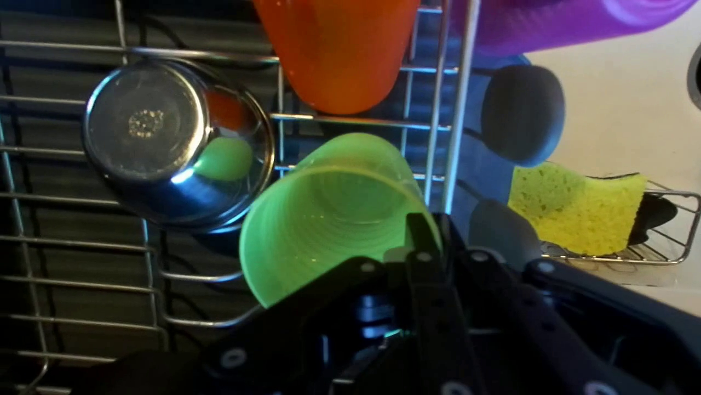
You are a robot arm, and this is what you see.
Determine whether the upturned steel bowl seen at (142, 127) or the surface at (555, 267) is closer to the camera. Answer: the surface at (555, 267)
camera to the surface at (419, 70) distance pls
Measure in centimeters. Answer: 24.1 centimeters
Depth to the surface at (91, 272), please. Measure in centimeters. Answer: 28.1 centimeters
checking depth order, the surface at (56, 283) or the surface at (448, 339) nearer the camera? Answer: the surface at (448, 339)
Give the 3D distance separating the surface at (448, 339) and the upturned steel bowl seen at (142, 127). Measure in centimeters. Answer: 14.8 centimeters
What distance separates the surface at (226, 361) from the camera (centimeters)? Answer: 8.4 centimeters
